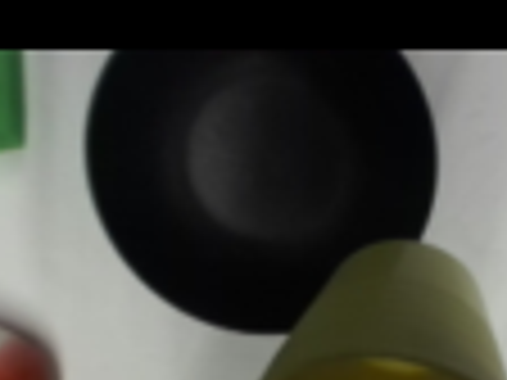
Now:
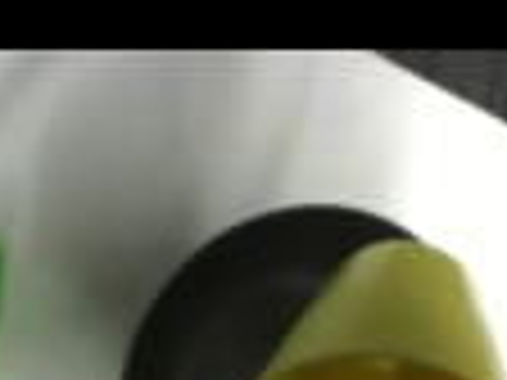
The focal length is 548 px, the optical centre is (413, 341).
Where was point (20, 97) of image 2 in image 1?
out of view
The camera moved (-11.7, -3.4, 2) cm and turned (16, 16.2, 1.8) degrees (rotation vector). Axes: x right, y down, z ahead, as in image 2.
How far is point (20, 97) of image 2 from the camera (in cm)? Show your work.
Match in image 1: out of view, so can't triangulate
Depth by eye: about 22.0 cm
